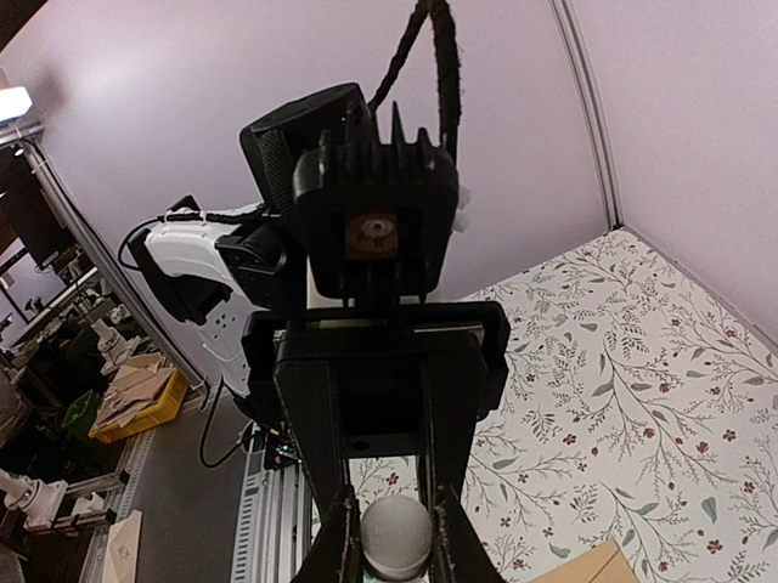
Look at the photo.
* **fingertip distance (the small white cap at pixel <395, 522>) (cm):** 1.5
